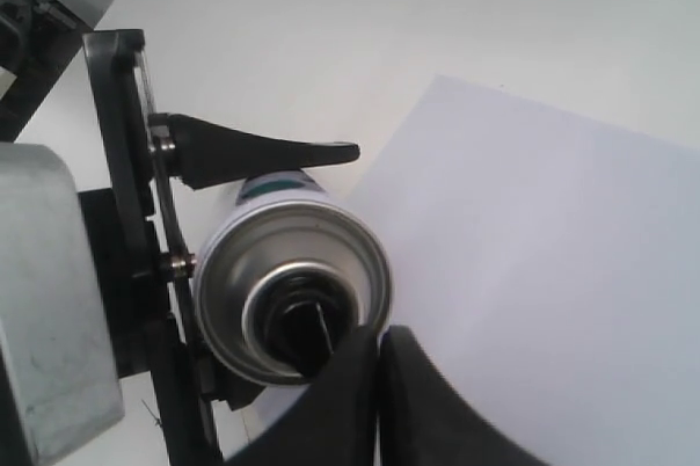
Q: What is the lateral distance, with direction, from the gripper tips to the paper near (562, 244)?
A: right by 7.7 centimeters
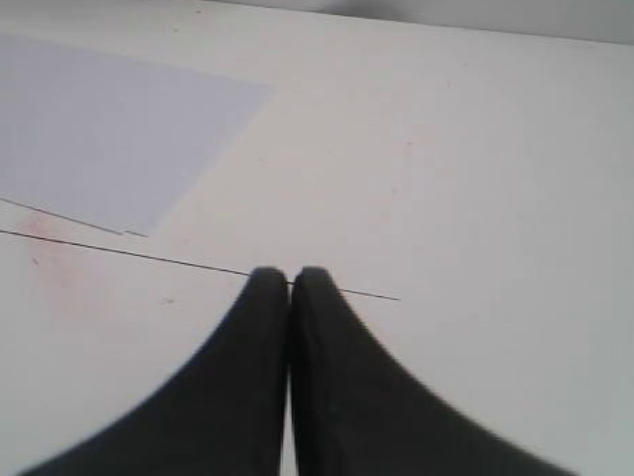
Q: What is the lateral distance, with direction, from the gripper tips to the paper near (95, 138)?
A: left by 13.1 centimeters
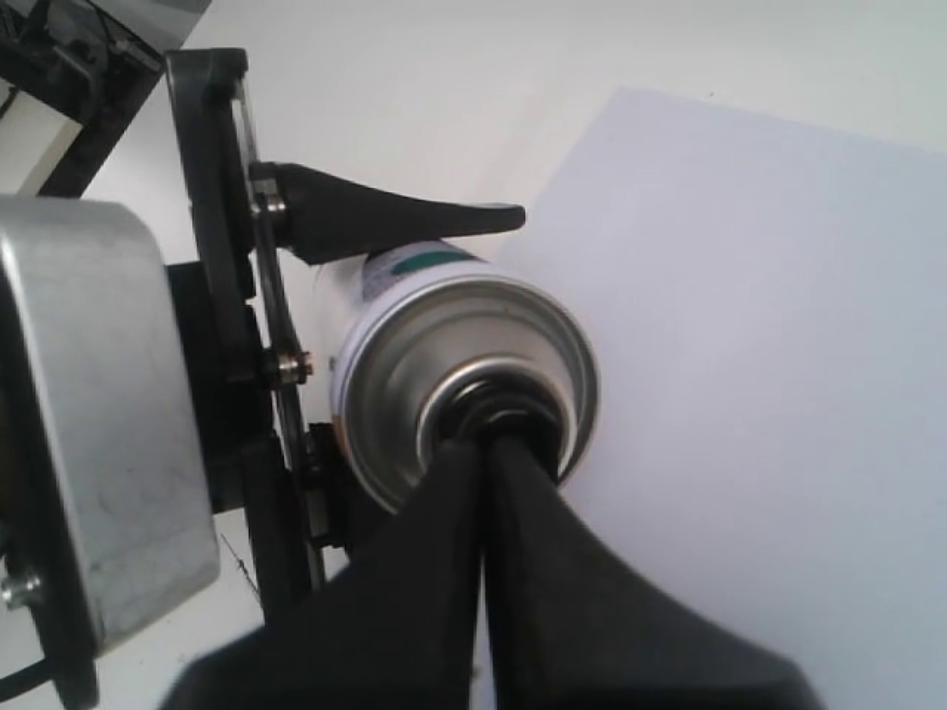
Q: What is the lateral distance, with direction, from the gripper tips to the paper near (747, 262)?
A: right by 8.7 centimeters
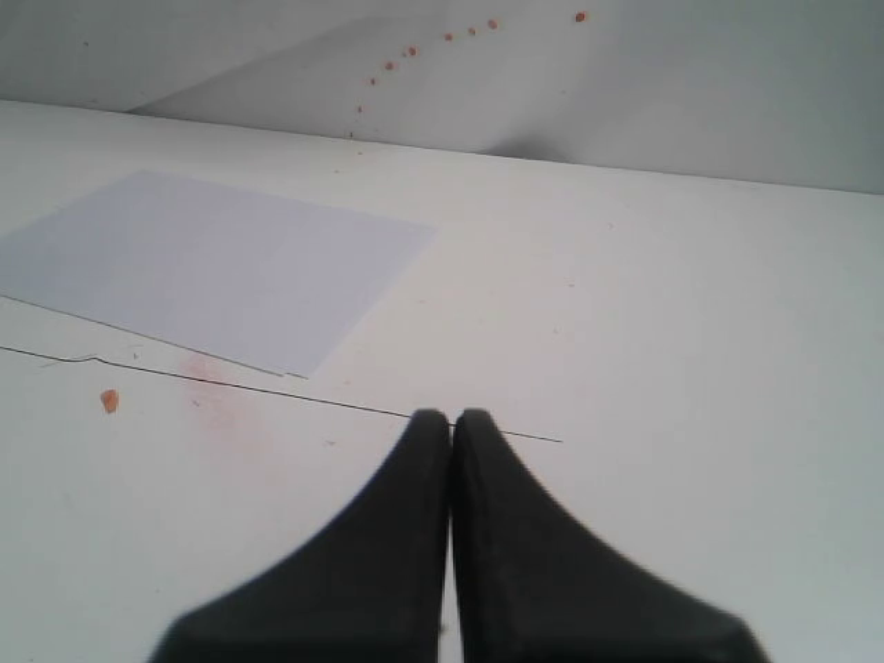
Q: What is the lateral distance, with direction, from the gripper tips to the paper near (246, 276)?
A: left by 13.9 centimeters
